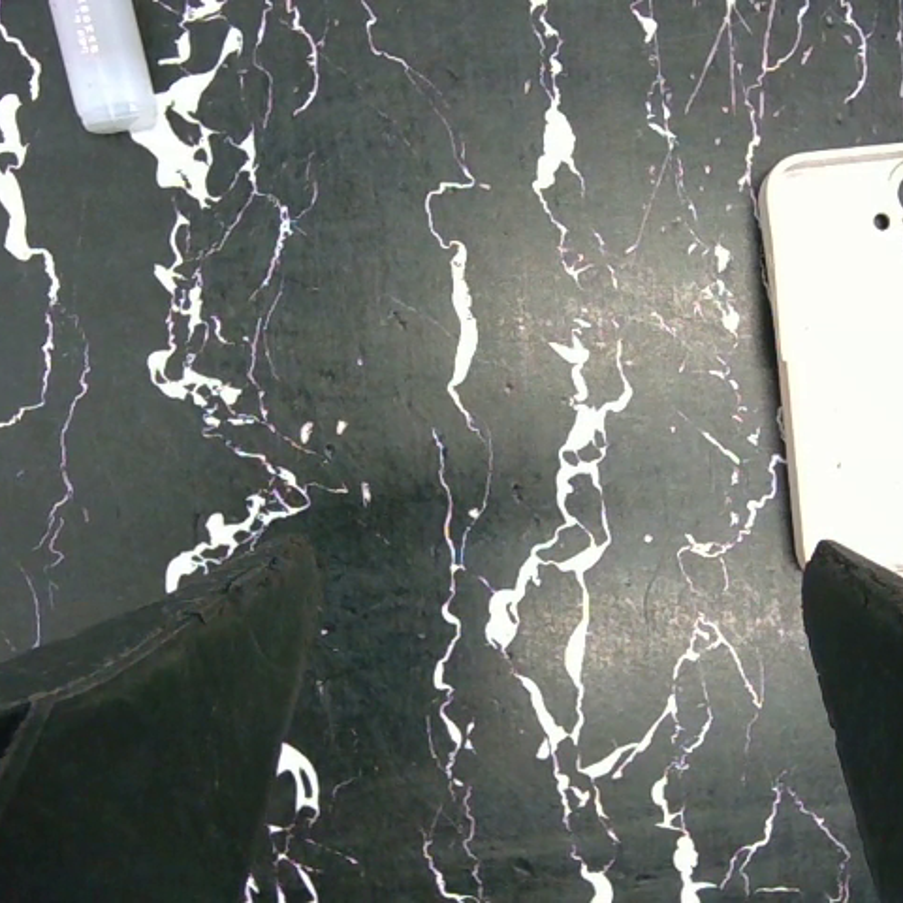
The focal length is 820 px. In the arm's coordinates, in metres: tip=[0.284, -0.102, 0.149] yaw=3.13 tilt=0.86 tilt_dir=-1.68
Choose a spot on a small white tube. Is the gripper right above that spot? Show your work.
Small white tube: pixel (106, 68)
Spot straight below the gripper: (520, 503)
Error right in the image ≈ -0.129 m
Error up in the image ≈ 0.137 m
Image right, in the arm's axes = (cos(yaw), sin(yaw)) = (cos(3.13), sin(3.13)) = (-1.000, 0.012)
Image up, in the arm's axes = (-sin(yaw), cos(yaw)) = (-0.012, -1.000)
Move = error right * image right + error up * image up = -0.129 * (-1.000, 0.012) + 0.137 * (-0.012, -1.000) = (0.127, -0.139) m
New position = tip + move = (0.284, -0.102) + (0.127, -0.139) = (0.411, -0.241) m
Length of the move = sqrt(0.127^2 + (-0.139)^2) = 0.188 m
Lined up (within 0.02 m)? 0.188 >= 0.02, so no
